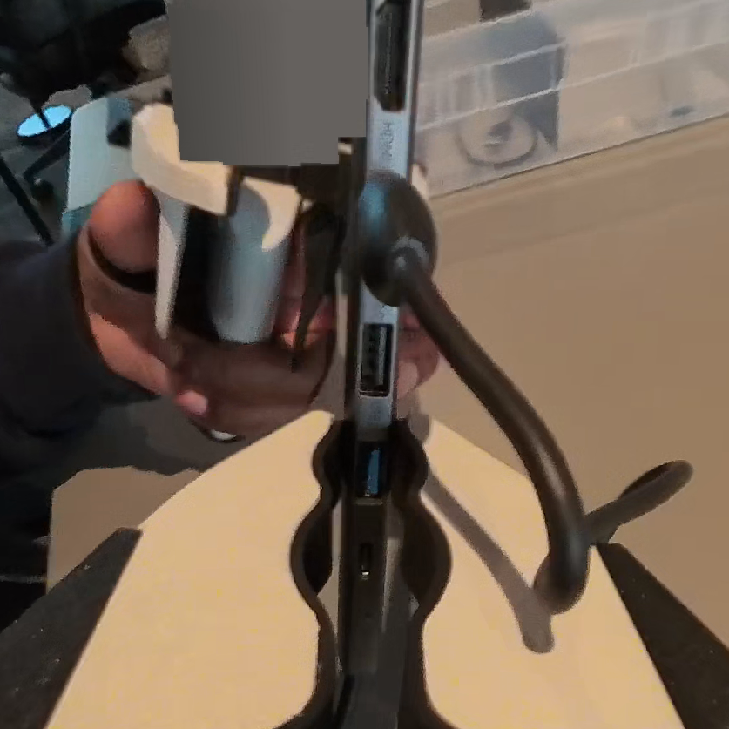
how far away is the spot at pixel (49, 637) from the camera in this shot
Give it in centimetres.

7 cm

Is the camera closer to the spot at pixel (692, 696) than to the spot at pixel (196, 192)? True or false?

true

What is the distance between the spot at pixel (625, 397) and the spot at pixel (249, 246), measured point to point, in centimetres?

20 cm

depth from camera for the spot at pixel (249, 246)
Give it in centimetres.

23 cm

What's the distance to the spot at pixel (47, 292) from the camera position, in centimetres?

30 cm

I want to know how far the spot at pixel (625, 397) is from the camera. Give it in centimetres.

34 cm

